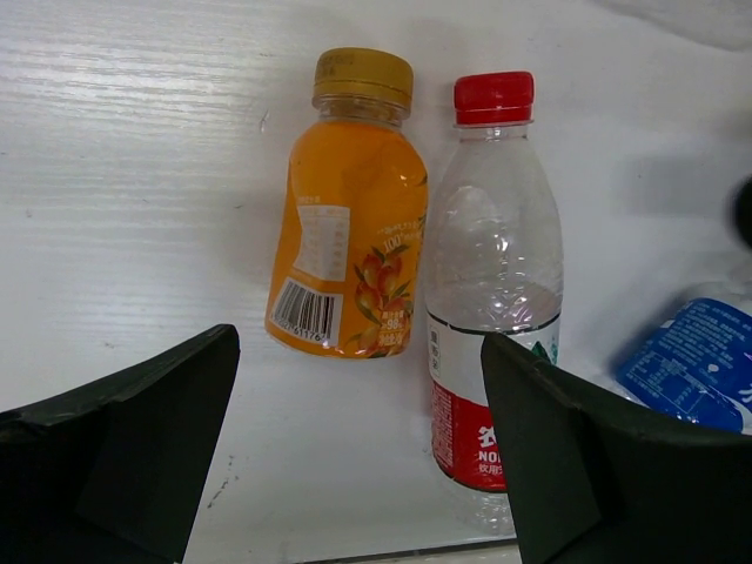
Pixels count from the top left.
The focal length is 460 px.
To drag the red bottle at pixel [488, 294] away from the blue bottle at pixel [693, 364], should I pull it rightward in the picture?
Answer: No.
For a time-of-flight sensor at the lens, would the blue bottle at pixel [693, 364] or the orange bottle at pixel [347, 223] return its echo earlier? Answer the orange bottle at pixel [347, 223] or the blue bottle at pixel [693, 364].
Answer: The orange bottle.
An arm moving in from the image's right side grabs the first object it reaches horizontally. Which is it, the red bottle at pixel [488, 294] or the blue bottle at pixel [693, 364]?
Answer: The blue bottle.
